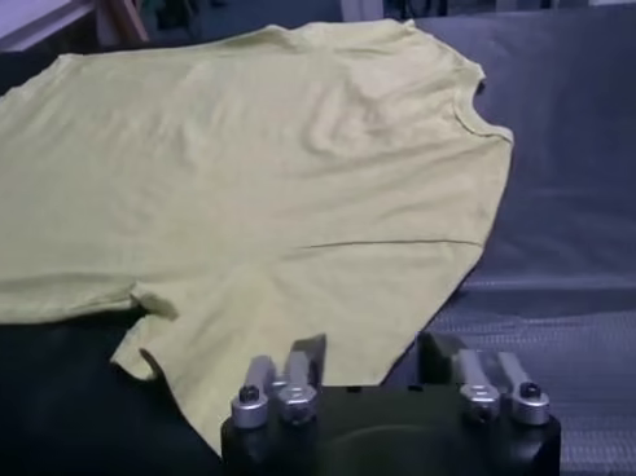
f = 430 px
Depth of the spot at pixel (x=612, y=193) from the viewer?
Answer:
26.7 centimeters
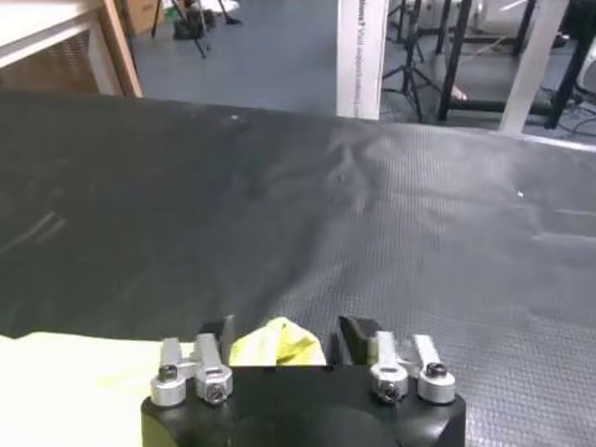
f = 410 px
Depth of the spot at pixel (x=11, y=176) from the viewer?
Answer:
37.3 centimeters
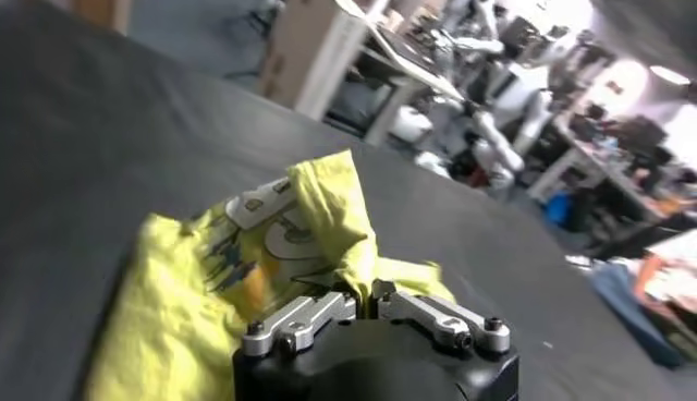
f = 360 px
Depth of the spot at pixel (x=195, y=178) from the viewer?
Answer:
36.7 centimeters
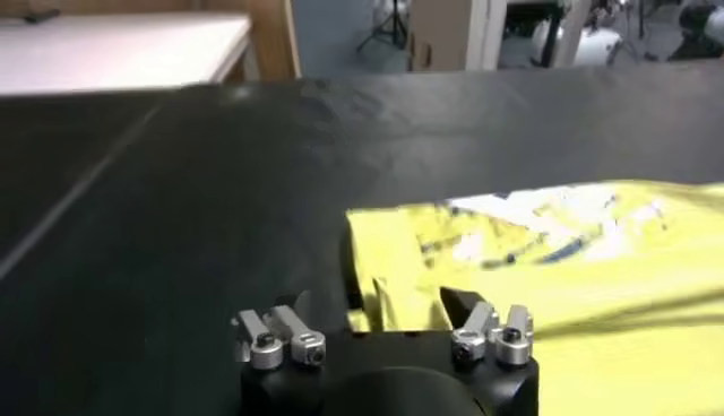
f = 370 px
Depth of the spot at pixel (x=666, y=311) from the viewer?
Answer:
26.8 centimeters
